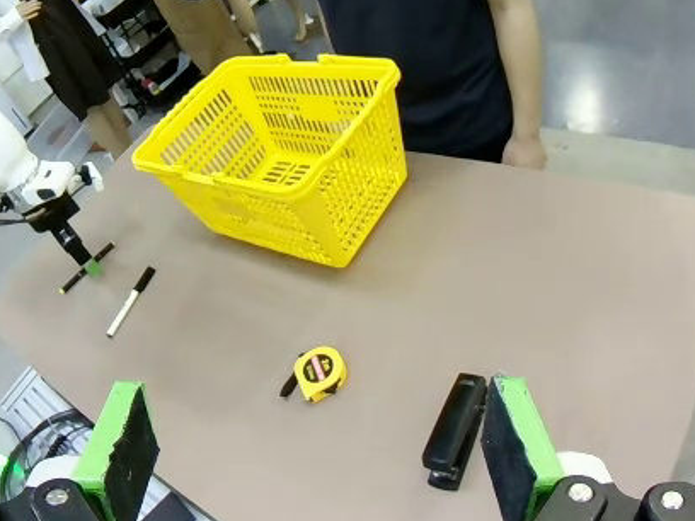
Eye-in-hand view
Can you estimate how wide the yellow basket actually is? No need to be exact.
Somewhere near 37 cm.
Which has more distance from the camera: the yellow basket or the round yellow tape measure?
The yellow basket is more distant.
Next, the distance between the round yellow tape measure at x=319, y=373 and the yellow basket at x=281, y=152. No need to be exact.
Just about 46 cm.
